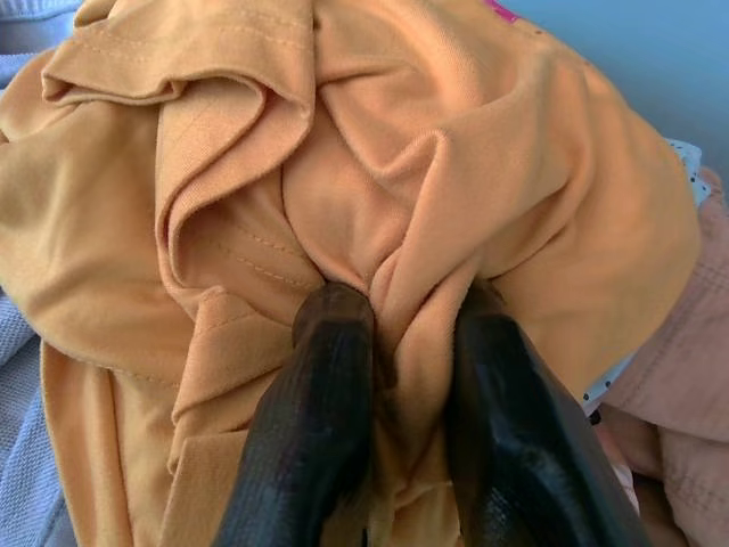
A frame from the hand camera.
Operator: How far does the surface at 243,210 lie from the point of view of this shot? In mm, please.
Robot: 93mm
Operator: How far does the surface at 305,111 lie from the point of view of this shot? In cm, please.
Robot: 8cm
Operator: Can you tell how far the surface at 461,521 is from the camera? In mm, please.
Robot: 69mm
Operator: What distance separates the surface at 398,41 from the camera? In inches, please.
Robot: 4in
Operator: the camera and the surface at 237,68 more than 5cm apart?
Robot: Yes
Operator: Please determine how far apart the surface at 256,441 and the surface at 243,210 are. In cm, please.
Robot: 5cm
